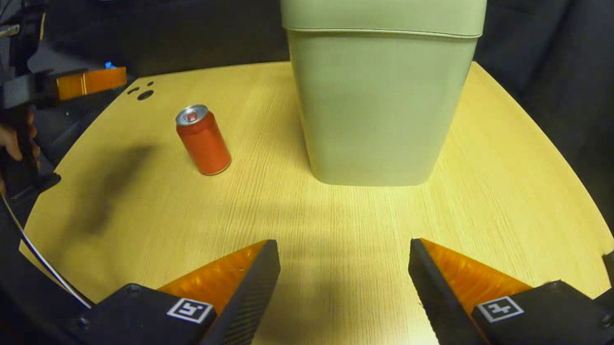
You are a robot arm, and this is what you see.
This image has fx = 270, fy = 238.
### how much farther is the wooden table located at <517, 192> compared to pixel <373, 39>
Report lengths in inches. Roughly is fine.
5 inches more distance.

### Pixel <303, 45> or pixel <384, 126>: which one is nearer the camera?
Should be pixel <303, 45>.

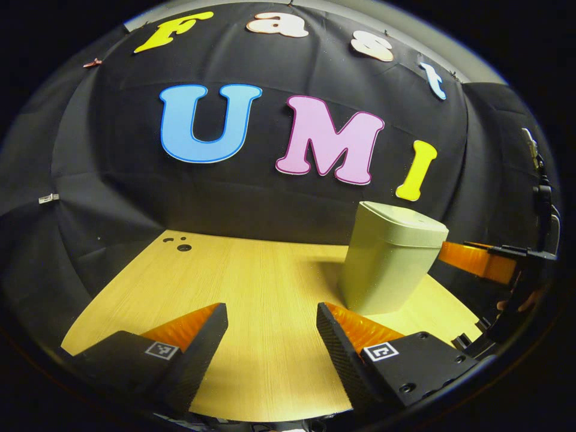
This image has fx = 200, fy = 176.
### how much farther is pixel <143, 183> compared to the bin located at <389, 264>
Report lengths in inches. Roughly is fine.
8 inches more distance.

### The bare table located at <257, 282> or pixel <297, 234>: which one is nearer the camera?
Should be the bare table located at <257, 282>.

